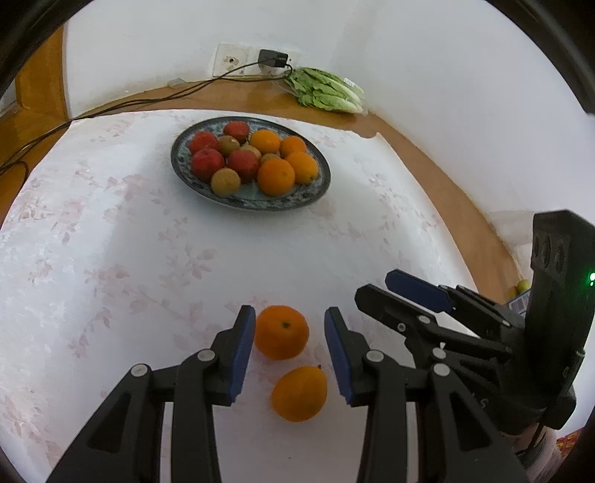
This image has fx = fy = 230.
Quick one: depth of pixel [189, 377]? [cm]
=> Somewhere near 6.4 centimeters.
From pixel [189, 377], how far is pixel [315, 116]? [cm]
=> Looks like 47.3 centimeters.
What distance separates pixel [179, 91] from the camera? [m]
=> Roughly 0.328 meters from the viewpoint.
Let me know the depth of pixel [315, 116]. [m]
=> Somewhere near 0.399 meters.
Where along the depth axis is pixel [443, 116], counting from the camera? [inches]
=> It's about 17.2 inches away.
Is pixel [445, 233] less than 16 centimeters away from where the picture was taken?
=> no
